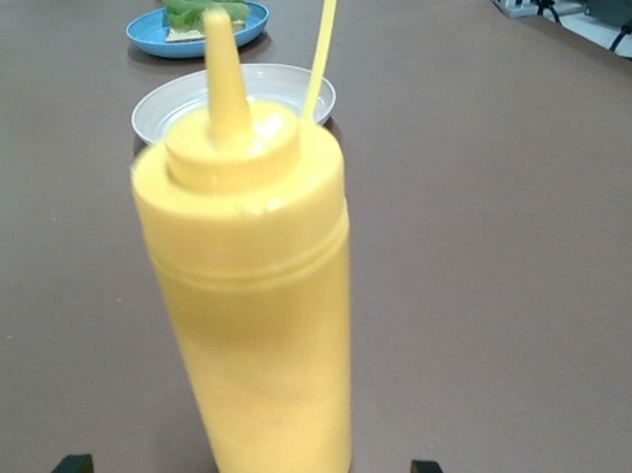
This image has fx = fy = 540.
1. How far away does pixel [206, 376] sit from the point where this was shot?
17.1 centimetres
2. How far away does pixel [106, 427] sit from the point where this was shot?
27.1 centimetres
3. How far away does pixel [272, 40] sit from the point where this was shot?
73.9 centimetres
